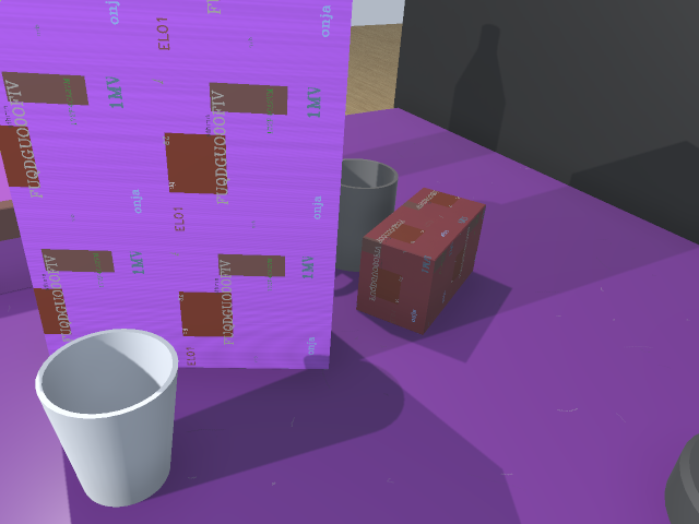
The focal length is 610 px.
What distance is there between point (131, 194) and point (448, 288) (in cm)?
27.9

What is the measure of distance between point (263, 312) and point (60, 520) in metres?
0.174

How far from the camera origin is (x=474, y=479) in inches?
15.01

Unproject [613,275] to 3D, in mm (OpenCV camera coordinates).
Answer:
(266, 14, 612)

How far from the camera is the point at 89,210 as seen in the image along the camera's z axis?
38.1 cm

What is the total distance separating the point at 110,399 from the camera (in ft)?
1.214

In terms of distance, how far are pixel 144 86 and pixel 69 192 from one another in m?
0.086

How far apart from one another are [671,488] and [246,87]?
348mm

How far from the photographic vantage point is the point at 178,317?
0.427 meters

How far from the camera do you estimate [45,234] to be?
1.273 feet

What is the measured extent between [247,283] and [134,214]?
8.6 cm

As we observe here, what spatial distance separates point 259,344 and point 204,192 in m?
0.125

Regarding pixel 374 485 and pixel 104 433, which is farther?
pixel 374 485

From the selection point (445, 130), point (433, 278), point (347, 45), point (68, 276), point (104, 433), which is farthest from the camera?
point (445, 130)

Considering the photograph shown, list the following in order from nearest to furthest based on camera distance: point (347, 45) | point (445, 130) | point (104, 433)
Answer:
point (104, 433) < point (347, 45) < point (445, 130)

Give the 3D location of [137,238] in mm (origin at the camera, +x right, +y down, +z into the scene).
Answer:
(-138, -15, 393)

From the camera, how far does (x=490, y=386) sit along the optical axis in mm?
456

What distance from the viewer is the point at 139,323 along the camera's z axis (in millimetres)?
428

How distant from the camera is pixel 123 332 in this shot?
0.356 meters

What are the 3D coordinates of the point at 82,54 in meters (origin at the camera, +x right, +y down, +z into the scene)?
(-0.147, -0.114, 0.333)

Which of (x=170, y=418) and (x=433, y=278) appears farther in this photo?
(x=433, y=278)

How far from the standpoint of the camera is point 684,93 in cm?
65.7

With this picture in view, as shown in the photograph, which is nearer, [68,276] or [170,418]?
[170,418]
